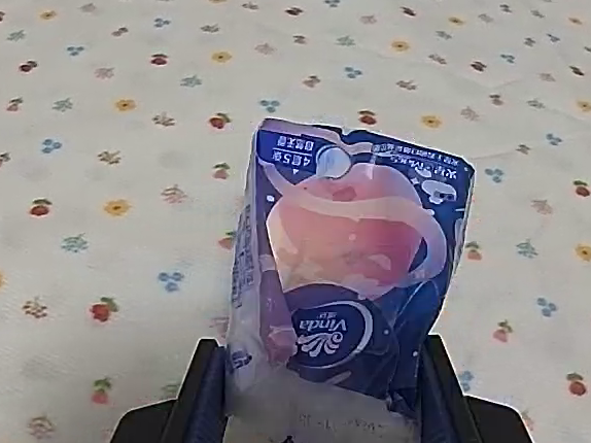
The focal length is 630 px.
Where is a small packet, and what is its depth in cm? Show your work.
Location: (353, 222)
Endpoints: (233, 273), (436, 312)
Span in the image = sqrt((436 - 233)^2 + (312 - 273)^2) = 207 px
Physical span: about 4.2 cm
Depth = focal length * physical span / span in the image = 630 * 4.2 / 207 = 12.8 cm
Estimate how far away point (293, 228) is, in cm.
13.0
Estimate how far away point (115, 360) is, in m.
0.163
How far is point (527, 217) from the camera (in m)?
0.221
